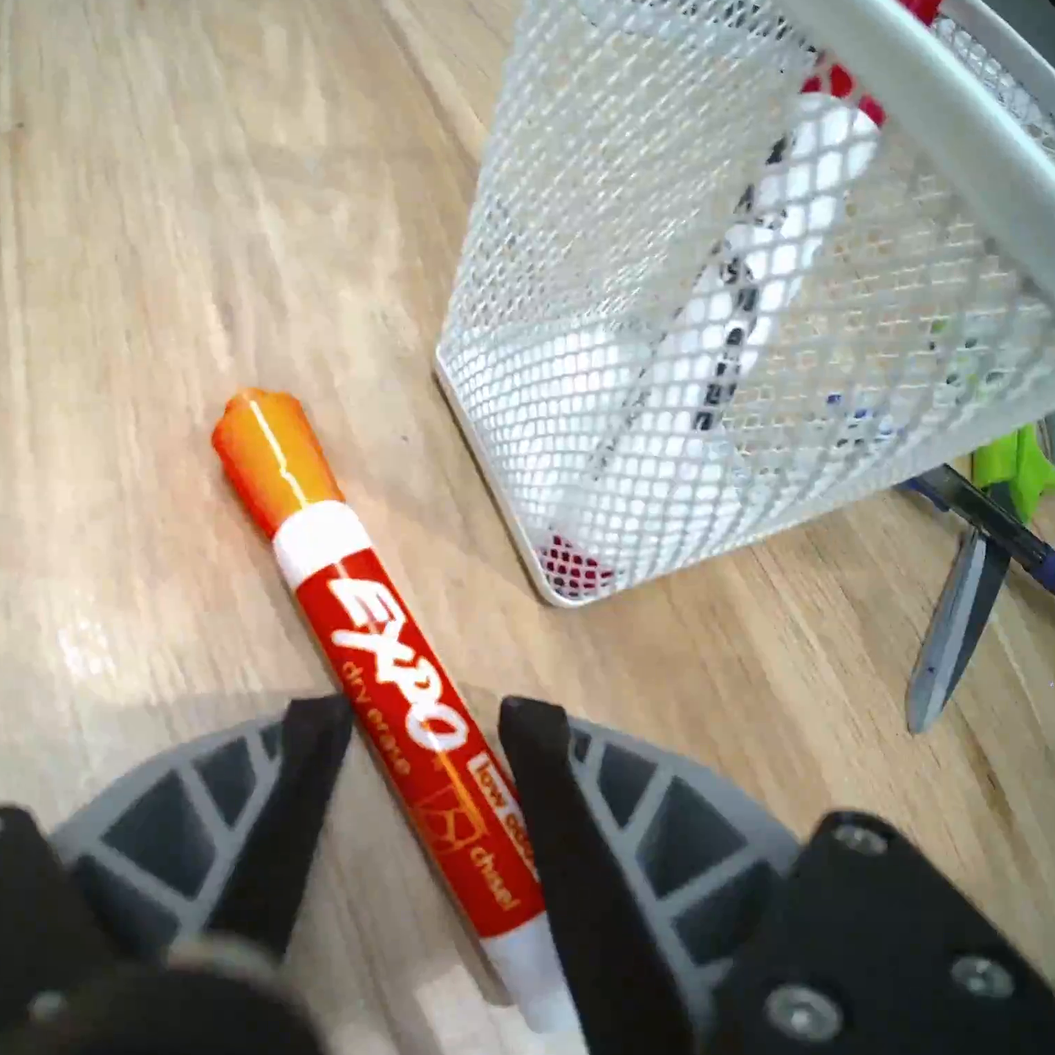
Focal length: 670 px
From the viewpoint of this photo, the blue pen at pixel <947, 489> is 19 centimetres away.
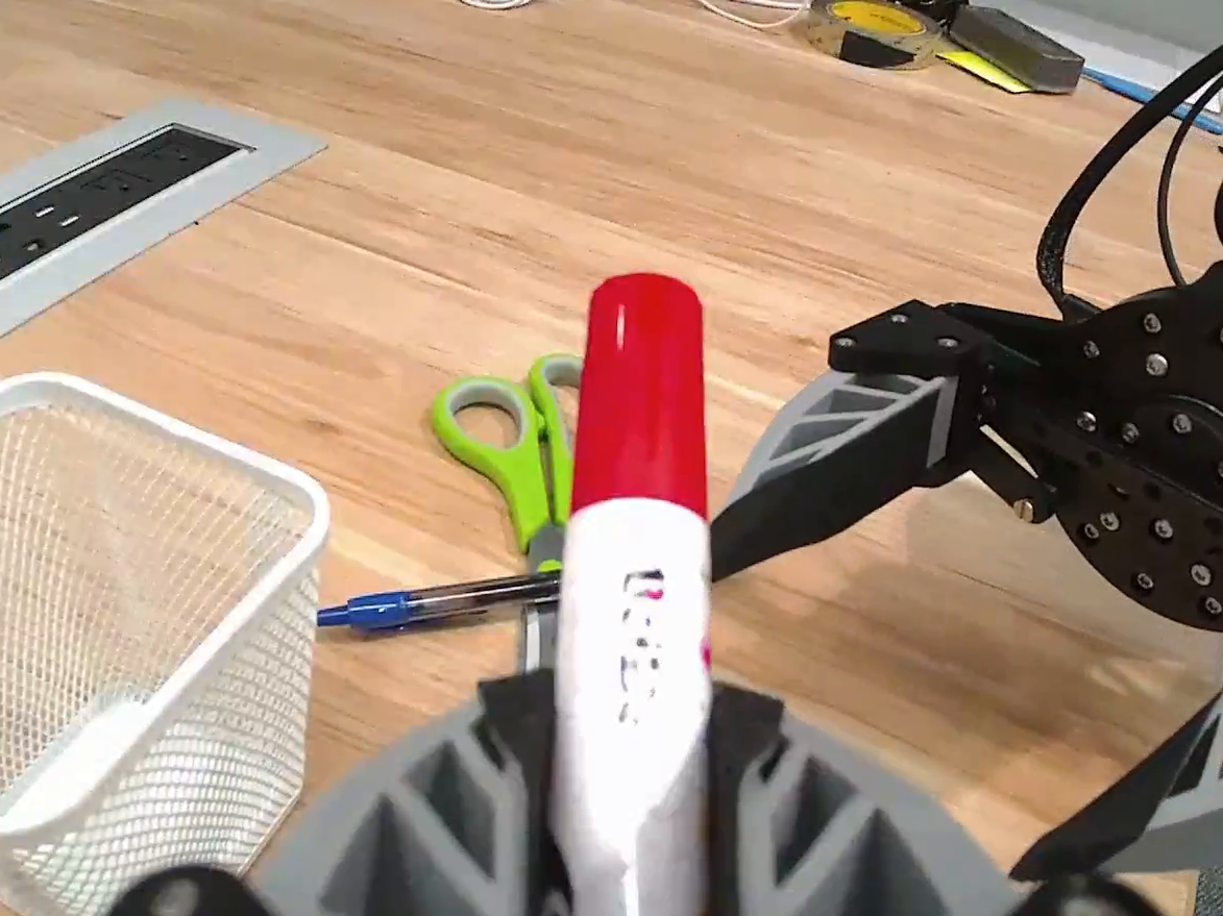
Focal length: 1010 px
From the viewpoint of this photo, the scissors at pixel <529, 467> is 38 centimetres away.
